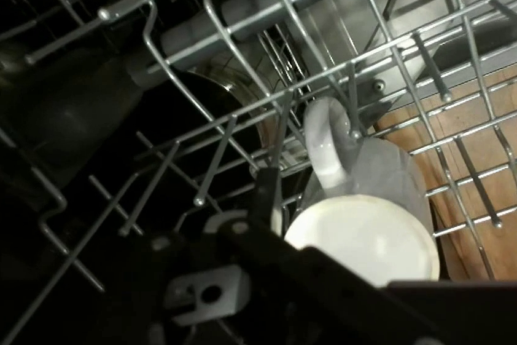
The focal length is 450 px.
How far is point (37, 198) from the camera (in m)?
0.224
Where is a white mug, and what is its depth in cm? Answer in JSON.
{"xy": [363, 219], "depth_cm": 21.6}
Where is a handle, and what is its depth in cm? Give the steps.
Location: (327, 124)
Endpoints: (320, 98), (338, 185)
Span in the image = sqrt((338 - 320)^2 + (185 - 98)^2) = 89 px
True span: about 4.9 cm
Depth = focal length * true span / span in the image = 450 * 4.9 / 89 = 24.8 cm
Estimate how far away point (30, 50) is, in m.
0.270
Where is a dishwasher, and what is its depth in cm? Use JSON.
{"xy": [144, 38], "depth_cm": 25.1}
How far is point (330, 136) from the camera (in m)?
0.230
